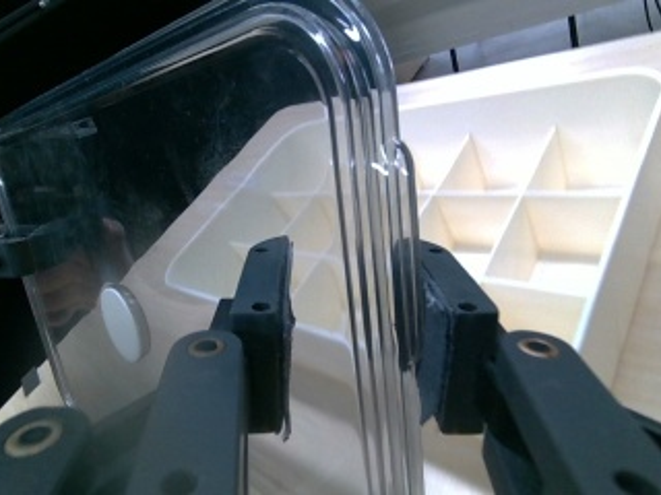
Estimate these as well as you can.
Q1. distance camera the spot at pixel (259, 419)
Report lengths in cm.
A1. around 7.7 cm

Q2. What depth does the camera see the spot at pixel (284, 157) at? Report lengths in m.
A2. around 0.149 m

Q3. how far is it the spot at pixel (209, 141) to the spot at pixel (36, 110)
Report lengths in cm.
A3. around 13.8 cm

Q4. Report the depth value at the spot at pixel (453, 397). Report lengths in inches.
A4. around 3.1 in

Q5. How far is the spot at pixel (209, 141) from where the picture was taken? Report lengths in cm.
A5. around 16.9 cm

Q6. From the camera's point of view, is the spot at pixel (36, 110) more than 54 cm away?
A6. no

